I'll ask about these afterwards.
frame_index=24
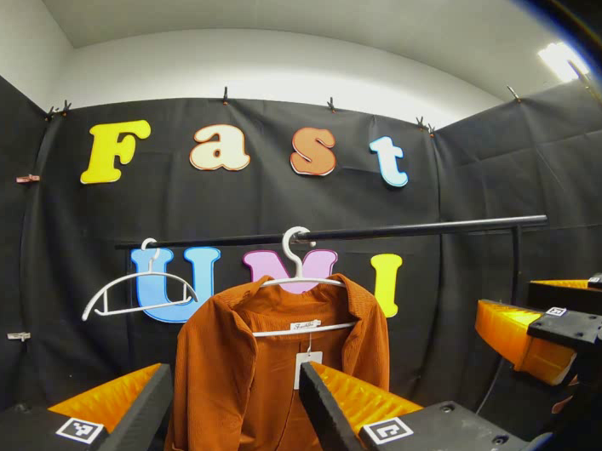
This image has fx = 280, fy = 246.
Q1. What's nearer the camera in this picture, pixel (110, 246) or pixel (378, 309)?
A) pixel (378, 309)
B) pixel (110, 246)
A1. A

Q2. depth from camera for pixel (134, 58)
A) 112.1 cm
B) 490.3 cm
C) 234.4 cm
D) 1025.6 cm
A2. A

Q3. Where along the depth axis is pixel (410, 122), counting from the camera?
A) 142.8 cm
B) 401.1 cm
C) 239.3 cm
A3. A

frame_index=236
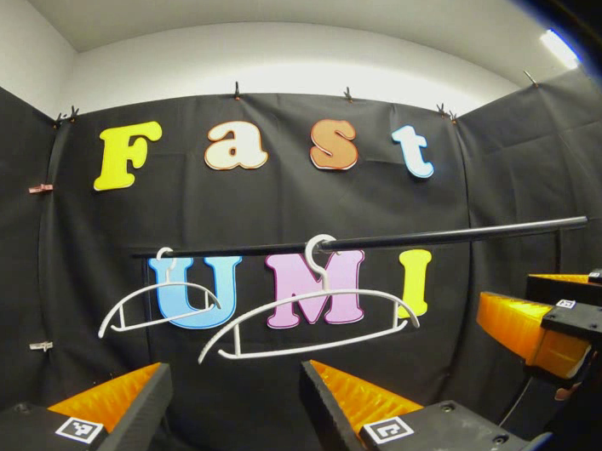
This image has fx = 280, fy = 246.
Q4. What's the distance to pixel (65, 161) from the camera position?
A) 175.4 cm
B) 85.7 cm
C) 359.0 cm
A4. B

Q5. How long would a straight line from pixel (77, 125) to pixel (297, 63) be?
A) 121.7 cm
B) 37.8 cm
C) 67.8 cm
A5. A

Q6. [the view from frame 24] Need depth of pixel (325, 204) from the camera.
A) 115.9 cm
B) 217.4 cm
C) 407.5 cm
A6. A

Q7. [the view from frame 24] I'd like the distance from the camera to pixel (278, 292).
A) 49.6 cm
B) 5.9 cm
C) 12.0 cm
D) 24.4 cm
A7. A

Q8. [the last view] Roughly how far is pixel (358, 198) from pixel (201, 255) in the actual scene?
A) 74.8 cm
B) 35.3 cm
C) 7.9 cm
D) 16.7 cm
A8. A

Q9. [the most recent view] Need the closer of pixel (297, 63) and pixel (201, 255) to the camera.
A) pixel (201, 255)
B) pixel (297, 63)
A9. A

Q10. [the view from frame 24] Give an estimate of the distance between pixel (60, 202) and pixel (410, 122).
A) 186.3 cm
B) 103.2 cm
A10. A

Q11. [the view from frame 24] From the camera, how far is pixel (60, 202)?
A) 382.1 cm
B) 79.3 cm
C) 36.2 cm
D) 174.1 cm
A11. B

